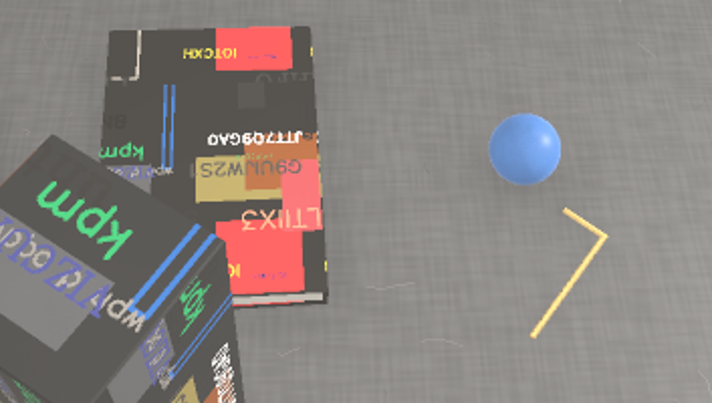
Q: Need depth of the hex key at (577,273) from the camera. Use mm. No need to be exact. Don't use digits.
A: Five hundred twenty-seven millimetres
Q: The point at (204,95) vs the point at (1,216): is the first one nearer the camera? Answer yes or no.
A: No
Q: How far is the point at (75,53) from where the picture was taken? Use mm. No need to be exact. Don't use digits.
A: Five hundred eighty-one millimetres
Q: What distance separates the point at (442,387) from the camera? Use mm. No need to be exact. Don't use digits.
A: Four hundred ninety-six millimetres
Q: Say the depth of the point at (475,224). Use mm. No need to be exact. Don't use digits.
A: Five hundred forty-one millimetres
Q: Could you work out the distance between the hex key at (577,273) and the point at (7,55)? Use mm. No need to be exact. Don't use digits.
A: Three hundred fifty millimetres
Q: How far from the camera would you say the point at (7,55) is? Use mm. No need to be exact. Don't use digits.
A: Five hundred seventy-eight millimetres
